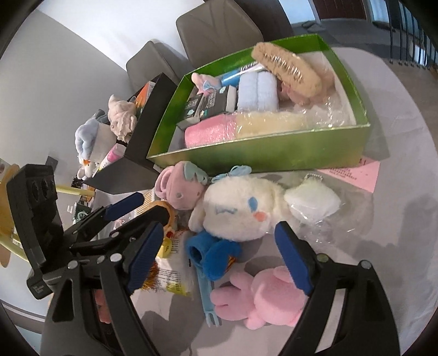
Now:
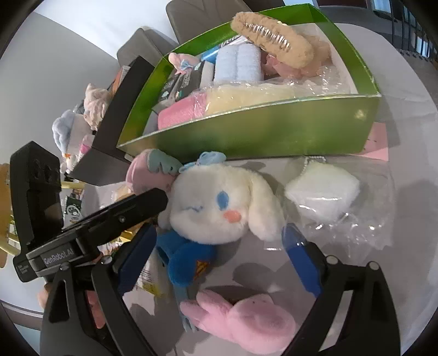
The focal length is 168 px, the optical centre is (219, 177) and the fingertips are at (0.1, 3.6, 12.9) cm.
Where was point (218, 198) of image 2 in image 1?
[249, 202]
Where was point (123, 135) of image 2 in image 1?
[152, 147]
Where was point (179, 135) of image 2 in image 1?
[211, 151]
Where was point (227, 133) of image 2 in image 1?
[253, 151]
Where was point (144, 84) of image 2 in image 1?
[169, 101]
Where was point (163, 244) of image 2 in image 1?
[197, 243]
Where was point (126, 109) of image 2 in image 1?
[153, 124]
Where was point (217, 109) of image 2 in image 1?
[248, 133]
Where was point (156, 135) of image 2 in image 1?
[189, 151]
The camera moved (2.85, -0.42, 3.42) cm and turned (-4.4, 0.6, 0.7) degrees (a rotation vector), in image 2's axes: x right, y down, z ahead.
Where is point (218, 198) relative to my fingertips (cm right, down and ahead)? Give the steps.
In image 1: (249, 202)
Lens distortion: small
Without the rotation = (249, 202) rotated by (4.4, -0.6, -0.7) degrees = (247, 189)
Shift in x = 247 - 218 = 29 px
Pixels from centre = 247 - 219 = 28 px
Depth = (focal length * move right - pixels from centre * move ahead) / shift = (168 * 2.85 - 28 * 3.42) / 29 = (478.8 - 95.76) / 29 = 383.04 / 29 = 13.2 cm
Right of the camera = (x - centre x) * depth / focal length = (218 - 219) * 13.2 / 168 = -0.1 cm
Down from the camera = (y - centre y) * depth / focal length = (198 - 177) * 13.2 / 168 = 1.6 cm
From the fingertips = (right, down, depth) - fingertips = (-0.1, 1.6, 13.2) - (0.1, 3.6, 12.9) = (-0.2, -2.0, 0.3) cm
If I closed now, would that point be between the fingertips? no
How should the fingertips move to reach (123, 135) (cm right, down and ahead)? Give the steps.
In image 1: (152, 147)
Lens distortion: too large to triangulate
Depth by eye: about 20.4 cm
Right of the camera: about -13.5 cm
Down from the camera: about -6.0 cm
From the fingertips = (right, down, depth) - fingertips = (-13.5, -6.0, 20.4) - (0.1, 3.6, 12.9) = (-13.6, -9.6, 7.5) cm
If I closed now, would that point be between the fingertips? no
